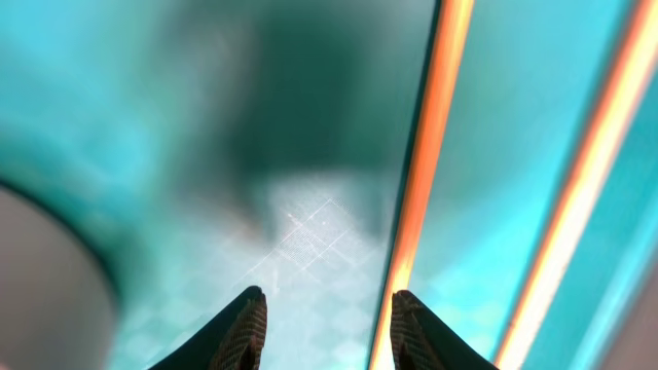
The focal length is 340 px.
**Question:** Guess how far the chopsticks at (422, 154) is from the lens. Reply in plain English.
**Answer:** 4.0 inches, roughly.

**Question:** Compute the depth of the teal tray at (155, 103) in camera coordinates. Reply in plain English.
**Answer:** 3.7 inches or so.

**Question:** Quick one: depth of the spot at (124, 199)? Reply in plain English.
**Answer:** Estimated at 4.1 inches.

